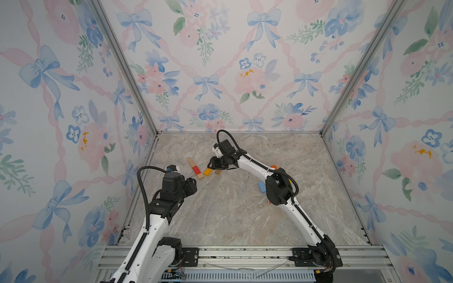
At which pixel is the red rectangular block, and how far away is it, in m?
(196, 169), 1.041 m
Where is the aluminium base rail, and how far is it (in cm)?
(246, 258), 77.0 cm
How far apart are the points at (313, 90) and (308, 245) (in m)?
0.82
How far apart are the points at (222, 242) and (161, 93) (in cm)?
87.2
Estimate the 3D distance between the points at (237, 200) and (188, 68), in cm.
74.4
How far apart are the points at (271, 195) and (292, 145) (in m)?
0.59
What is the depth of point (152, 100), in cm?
107.6
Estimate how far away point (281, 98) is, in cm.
106.9
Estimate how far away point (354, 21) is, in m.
0.77
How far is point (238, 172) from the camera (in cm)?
103.0
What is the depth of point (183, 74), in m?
0.95
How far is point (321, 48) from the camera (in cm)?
85.3
